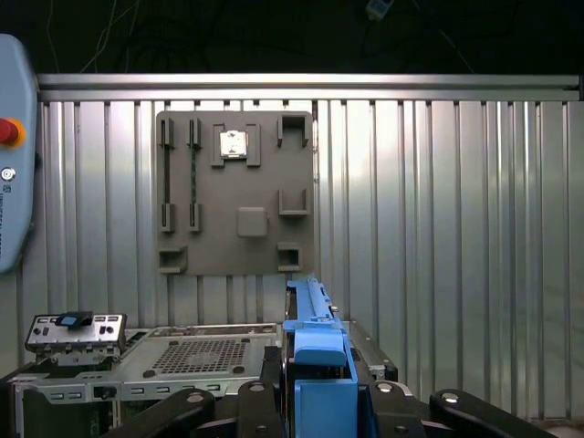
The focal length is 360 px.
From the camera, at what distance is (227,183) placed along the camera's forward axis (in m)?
0.478

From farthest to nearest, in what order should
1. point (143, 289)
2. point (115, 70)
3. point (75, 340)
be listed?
point (115, 70) → point (143, 289) → point (75, 340)

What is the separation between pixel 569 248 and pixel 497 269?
0.371 feet

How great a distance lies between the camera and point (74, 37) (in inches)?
50.96

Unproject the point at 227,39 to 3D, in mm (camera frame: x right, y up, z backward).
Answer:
(-236, 675, -1314)

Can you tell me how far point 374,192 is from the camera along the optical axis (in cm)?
50.1

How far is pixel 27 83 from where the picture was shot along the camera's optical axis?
44.4cm

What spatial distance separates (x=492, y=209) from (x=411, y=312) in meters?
0.187

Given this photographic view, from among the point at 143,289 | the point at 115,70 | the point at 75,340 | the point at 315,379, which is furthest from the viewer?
the point at 115,70

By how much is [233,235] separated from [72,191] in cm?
22.3

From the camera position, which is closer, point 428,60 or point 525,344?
point 525,344

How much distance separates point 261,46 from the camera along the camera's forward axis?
1.321 meters

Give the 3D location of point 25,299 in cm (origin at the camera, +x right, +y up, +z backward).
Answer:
(-35.5, -10.1, -47.4)

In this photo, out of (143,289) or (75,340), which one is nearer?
(75,340)

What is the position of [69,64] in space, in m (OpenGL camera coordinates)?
(-0.807, 0.579, -1.295)

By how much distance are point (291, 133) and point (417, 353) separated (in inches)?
13.83

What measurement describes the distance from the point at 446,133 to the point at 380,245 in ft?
0.602

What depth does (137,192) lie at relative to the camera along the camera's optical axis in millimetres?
483

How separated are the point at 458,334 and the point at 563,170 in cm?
28.1

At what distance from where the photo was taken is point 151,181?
48.4 cm

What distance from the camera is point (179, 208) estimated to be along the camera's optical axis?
0.472 metres

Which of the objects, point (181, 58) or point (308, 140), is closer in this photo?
point (308, 140)

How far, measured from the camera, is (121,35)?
1300 mm
